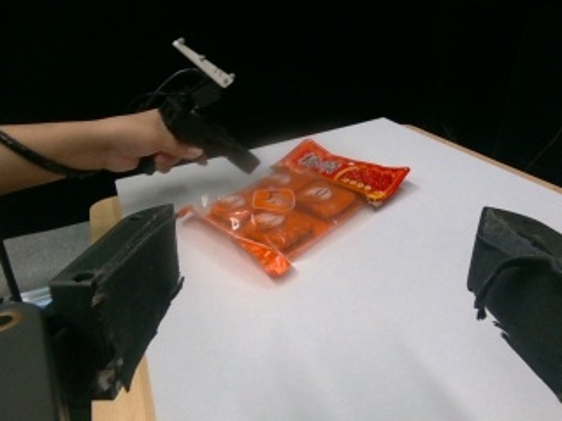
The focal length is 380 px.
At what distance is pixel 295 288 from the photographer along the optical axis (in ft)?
1.191

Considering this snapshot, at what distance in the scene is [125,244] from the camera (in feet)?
0.249

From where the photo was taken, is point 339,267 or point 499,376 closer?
point 499,376

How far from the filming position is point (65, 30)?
3.400 feet

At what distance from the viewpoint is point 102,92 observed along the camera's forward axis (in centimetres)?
113.7

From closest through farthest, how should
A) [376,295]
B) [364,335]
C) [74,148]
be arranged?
1. [364,335]
2. [376,295]
3. [74,148]

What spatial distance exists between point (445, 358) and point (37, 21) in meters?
1.219

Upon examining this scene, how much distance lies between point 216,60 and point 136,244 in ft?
4.079

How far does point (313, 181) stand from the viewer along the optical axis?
20.09 inches

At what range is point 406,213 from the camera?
1.492ft

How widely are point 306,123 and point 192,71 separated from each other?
1.017m

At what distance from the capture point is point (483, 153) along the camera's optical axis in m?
1.521

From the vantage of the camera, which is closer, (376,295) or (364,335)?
(364,335)

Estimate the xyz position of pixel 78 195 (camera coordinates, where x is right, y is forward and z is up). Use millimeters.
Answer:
(-739, 1395, 55)

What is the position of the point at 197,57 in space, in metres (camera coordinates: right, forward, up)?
(-0.094, 0.433, 0.174)

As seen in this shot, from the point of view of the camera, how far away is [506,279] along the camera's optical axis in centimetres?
8.1

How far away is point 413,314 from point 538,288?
0.269m
